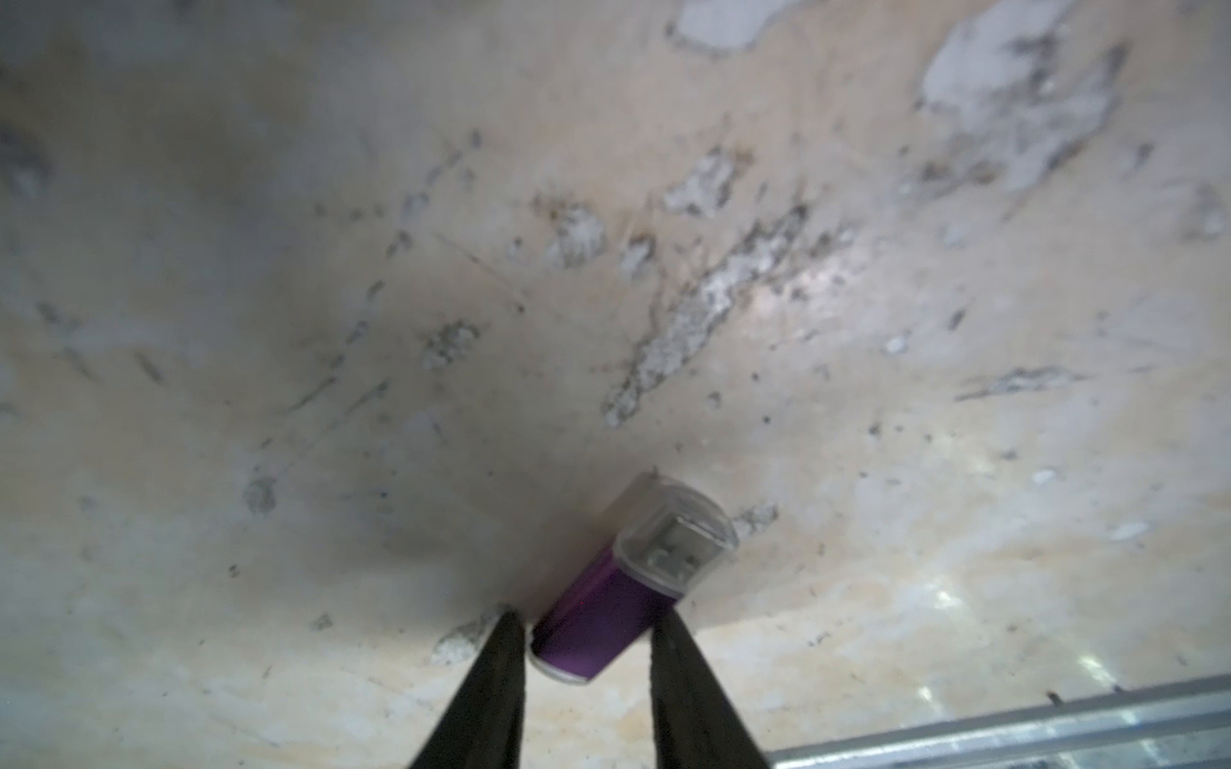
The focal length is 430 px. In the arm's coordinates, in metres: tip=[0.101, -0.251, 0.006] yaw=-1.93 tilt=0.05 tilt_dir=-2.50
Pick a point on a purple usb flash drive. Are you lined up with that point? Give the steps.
Purple usb flash drive: at (592, 602)
Spot straight below the gripper: (605, 628)
Offset right in the image ≈ -0.003 m
Offset up in the image ≈ 0.017 m
Image right, in the arm's axes = (cos(yaw), sin(yaw)) = (cos(-1.93), sin(-1.93)) = (-0.352, -0.936)
Image up, in the arm's axes = (-sin(yaw), cos(yaw)) = (0.936, -0.352)
Move = offset right · image right + offset up · image up = -0.003 · (-0.352, -0.936) + 0.017 · (0.936, -0.352) = (0.017, -0.003) m
New position = tip + move = (0.101, -0.251) + (0.017, -0.003) = (0.118, -0.254) m
Length of the move = √(0.017² + (-0.003)²) = 0.017 m
Lined up (within 0.02 m)? 0.017 < 0.02, so yes
